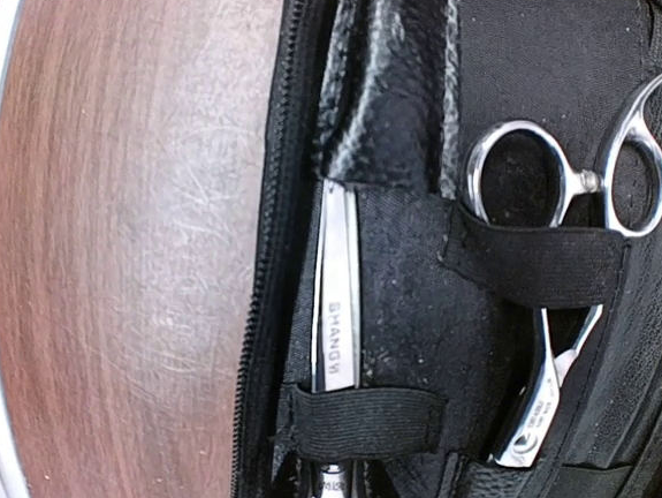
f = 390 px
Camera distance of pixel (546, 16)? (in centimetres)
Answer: 7.6 cm
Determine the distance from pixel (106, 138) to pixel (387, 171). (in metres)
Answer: 0.070 m
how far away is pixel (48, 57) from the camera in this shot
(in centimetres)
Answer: 8.1 cm
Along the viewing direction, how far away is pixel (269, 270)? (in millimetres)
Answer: 85 mm
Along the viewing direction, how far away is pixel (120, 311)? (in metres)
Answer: 0.094 m
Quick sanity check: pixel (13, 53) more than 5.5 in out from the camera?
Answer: No
